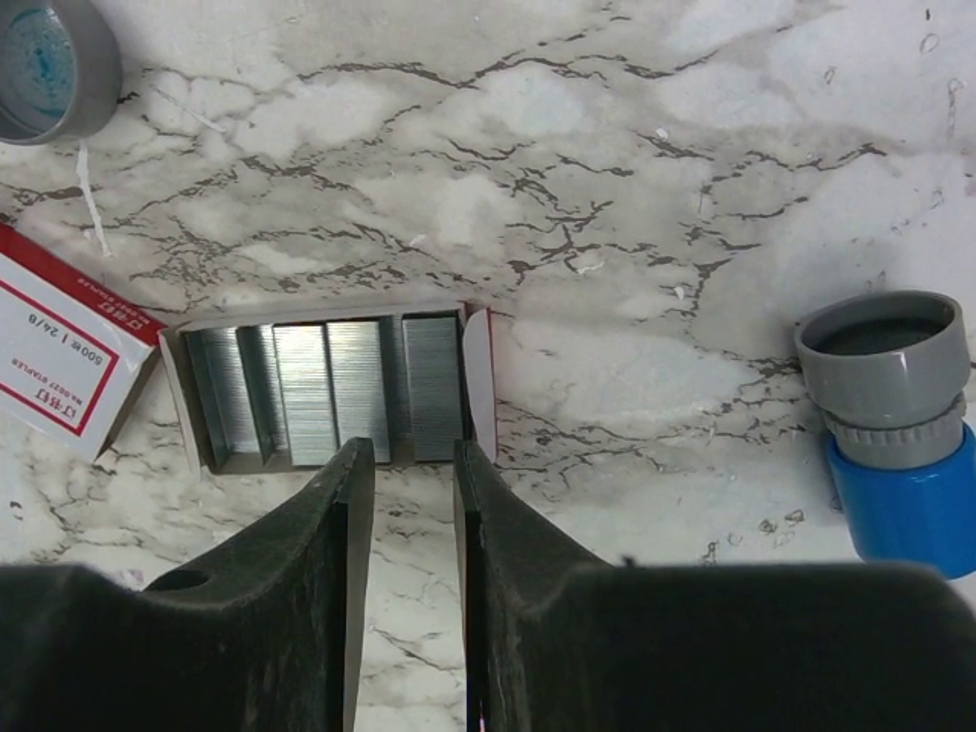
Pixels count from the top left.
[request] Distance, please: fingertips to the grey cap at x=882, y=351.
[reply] 9.6cm.
